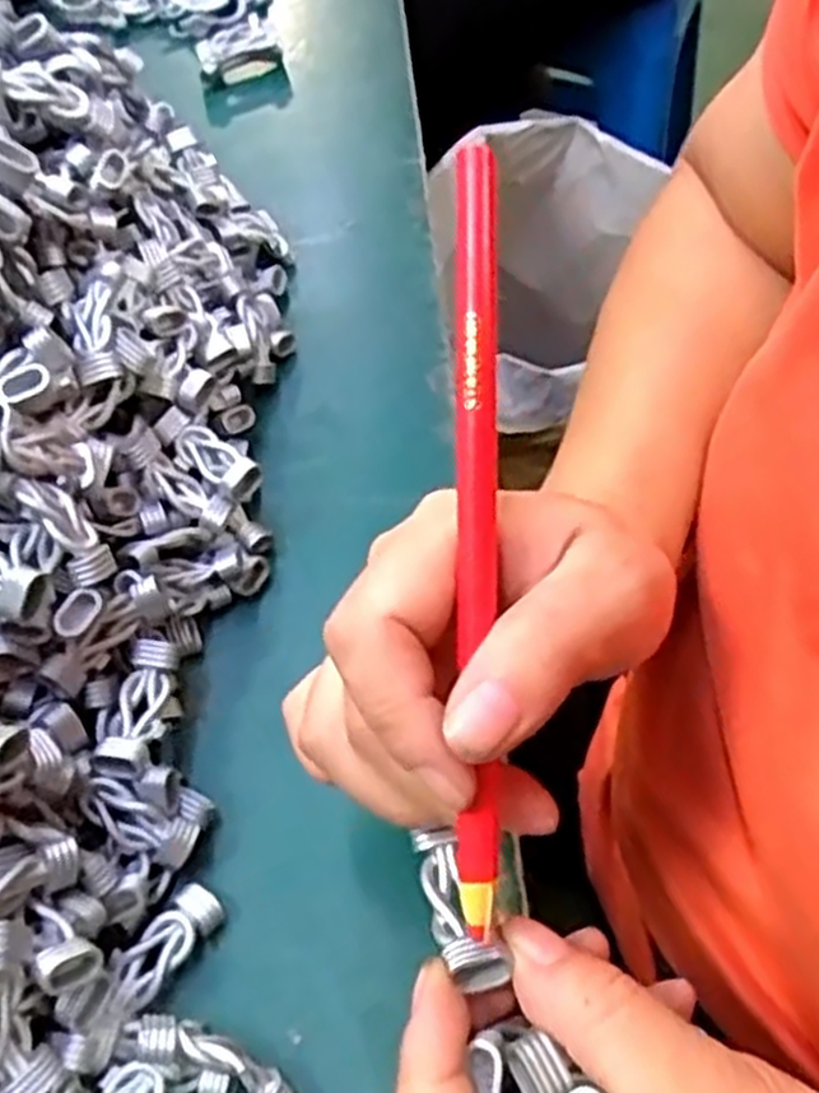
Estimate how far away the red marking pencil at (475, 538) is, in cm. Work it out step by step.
Edge pixels: (475, 141), (475, 936)
Actual size across the line of sight ~ 17.1 cm
Apparent size = 936 - 141 = 795 px
Focal length ~ 970 px
Depth = focal length * actual size / apparent size = 970 * 17.1 / 795 = 20.9 cm
